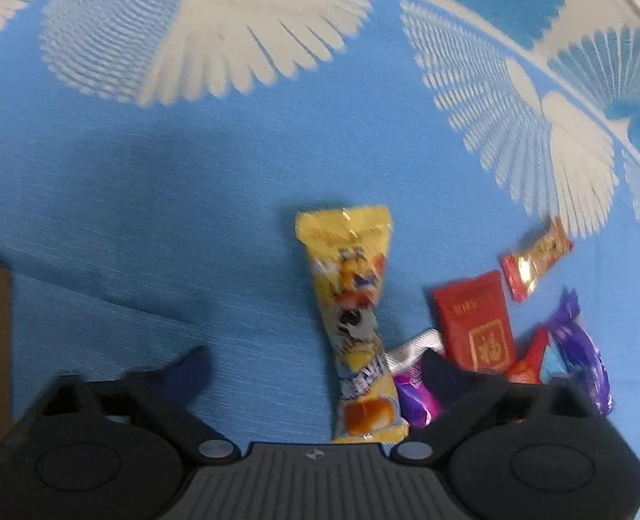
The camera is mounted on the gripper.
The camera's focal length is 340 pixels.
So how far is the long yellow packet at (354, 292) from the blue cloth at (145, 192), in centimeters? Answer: 11.0
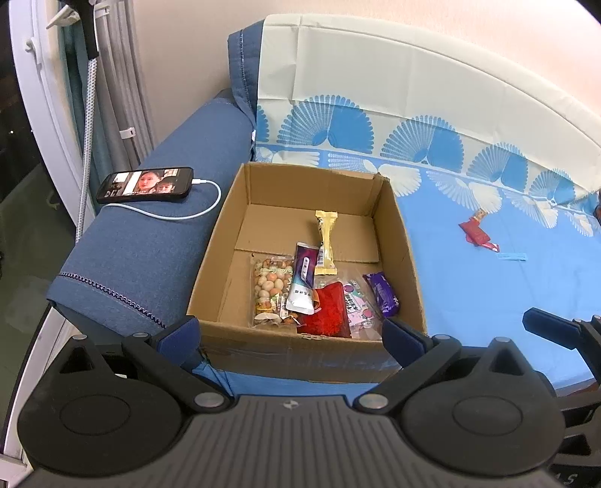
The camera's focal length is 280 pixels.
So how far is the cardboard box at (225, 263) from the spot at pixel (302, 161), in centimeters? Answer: 41.7
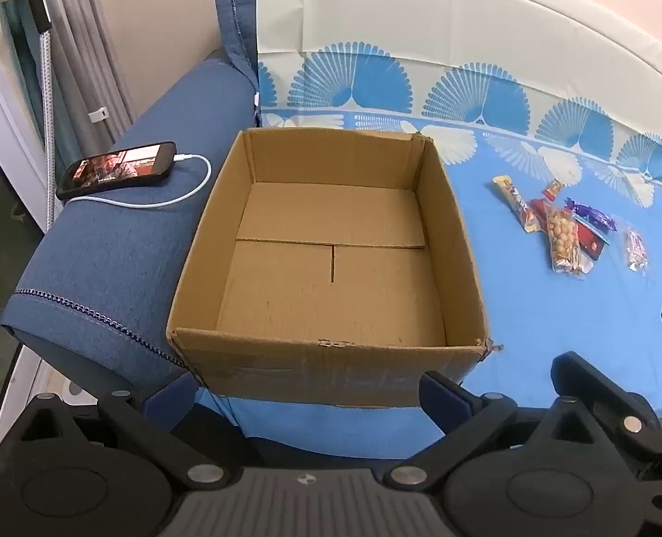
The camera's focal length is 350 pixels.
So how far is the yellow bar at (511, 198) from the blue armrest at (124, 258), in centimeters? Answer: 59.1
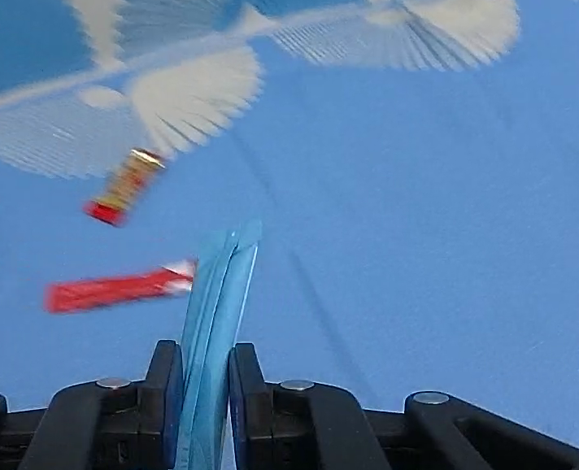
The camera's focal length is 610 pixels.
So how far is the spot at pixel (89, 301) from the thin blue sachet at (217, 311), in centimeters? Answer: 24.9
